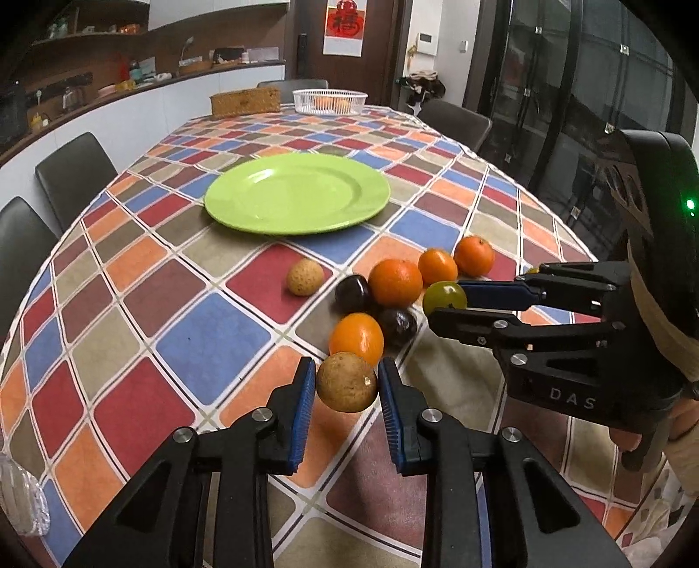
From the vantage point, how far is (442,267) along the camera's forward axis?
8.06 inches

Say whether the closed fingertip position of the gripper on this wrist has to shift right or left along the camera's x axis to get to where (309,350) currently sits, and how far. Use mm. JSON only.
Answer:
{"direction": "left", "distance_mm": 24}

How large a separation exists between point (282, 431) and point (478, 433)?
0.206ft

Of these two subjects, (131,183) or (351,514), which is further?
(131,183)

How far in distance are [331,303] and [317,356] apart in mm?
47

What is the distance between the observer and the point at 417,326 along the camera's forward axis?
192mm

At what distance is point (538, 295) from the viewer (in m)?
0.133

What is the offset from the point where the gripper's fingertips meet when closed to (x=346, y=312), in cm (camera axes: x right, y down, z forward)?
(0.0, -2.3, 6.3)

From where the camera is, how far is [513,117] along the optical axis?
119.4 centimetres

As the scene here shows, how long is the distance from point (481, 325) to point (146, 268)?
0.282 m

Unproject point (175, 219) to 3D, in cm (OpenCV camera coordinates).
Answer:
(-20.6, -9.3, 26.7)

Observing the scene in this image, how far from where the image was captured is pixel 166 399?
0.135 m

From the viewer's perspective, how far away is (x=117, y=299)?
182 millimetres

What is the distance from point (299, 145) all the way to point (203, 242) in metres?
0.335

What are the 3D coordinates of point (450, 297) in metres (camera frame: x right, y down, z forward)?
(0.064, 0.000, 0.158)

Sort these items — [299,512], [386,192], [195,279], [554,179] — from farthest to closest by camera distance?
[554,179], [386,192], [195,279], [299,512]

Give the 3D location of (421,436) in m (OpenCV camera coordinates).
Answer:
(0.023, 0.043, 0.072)

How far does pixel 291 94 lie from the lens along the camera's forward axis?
0.986 meters

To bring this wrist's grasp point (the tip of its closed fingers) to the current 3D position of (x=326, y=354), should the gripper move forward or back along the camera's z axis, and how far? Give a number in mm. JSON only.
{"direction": "forward", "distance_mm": 40}

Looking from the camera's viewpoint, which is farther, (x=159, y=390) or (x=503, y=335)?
(x=159, y=390)

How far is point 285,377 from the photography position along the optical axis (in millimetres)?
157

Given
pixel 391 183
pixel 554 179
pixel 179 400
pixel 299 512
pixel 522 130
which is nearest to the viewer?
pixel 299 512

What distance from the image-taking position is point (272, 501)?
4.19 inches

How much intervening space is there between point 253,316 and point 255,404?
66 millimetres

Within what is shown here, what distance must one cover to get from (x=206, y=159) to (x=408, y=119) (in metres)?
0.738

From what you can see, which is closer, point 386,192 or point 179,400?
point 179,400

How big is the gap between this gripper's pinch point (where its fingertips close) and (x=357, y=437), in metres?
0.045
